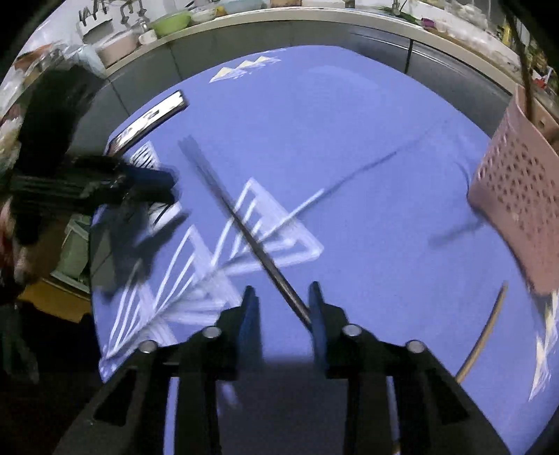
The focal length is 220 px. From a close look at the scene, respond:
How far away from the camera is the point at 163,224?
6.71 inches

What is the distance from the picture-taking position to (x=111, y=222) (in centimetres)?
18.4

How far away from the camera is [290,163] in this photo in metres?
0.179

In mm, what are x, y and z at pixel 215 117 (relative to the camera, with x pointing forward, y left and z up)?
(230, 83, 153)

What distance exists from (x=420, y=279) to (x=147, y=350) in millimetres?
161

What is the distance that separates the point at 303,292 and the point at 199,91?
13.88 inches

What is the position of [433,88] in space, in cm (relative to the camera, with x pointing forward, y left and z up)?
(37.5, -42.7, 42.3)

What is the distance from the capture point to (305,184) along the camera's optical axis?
167 mm

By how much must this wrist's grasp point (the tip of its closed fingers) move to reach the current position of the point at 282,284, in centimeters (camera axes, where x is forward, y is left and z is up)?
(0.8, 0.0, 0.7)

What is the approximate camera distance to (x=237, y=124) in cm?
21.6

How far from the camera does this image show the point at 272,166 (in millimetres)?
180

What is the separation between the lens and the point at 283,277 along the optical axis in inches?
5.45

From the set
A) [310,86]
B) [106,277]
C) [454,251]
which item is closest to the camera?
[454,251]

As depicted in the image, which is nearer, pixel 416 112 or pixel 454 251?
pixel 454 251

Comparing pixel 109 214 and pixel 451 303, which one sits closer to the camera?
pixel 451 303

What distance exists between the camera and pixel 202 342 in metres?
0.071

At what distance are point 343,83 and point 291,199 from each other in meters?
0.224

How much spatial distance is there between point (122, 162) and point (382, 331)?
0.258 meters

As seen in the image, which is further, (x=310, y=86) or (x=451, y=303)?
(x=310, y=86)

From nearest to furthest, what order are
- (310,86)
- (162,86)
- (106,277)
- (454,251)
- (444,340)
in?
(444,340) → (454,251) → (106,277) → (310,86) → (162,86)

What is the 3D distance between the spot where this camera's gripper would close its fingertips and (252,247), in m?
0.043

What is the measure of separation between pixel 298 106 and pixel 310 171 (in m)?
0.111

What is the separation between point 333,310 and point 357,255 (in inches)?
2.17

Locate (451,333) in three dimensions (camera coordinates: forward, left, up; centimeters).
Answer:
(10.4, -11.8, -6.5)

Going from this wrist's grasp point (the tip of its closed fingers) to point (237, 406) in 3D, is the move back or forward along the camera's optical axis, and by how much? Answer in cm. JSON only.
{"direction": "back", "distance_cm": 2.2}

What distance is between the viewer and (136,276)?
0.500 feet

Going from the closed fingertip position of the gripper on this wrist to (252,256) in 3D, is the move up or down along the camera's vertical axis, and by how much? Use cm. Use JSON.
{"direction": "up", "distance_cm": 2.4}
